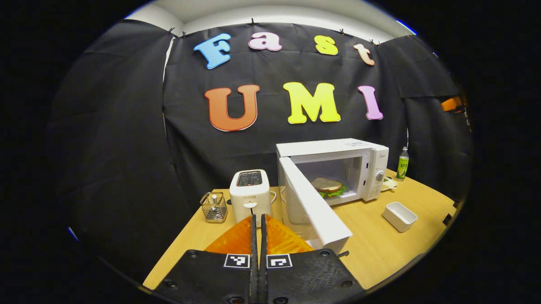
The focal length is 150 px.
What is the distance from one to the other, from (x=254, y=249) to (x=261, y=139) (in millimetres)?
723

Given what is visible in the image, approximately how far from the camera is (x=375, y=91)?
2.580 feet

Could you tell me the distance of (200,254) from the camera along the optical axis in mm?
58

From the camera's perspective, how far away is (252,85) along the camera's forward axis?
743 mm

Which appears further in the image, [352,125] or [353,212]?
[352,125]

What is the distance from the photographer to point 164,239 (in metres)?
0.488

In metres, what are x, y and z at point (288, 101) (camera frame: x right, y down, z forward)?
(0.108, -0.335, 0.788)

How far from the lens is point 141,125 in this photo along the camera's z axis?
0.486 m

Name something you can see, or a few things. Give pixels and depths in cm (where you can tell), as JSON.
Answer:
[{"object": "small wire basket", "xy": [213, 206]}, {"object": "wooden table", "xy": [373, 243]}, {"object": "green bottle", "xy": [402, 163]}, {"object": "white tray", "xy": [399, 216]}, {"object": "white toaster", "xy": [248, 195], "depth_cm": 36.9}, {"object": "white microwave", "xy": [337, 152], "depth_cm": 40.9}]

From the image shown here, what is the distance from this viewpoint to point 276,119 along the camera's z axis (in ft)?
2.586

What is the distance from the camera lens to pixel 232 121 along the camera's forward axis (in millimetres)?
747

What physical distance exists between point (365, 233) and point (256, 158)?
65.6 cm

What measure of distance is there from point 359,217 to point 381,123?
0.845m

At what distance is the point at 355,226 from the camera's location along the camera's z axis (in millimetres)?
342

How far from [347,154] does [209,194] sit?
49.8 centimetres

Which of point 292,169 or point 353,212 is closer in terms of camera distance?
point 292,169

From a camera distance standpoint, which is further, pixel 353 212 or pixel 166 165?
pixel 166 165

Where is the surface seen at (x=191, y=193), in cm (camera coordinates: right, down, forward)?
(-47.8, 28.5, 74.9)
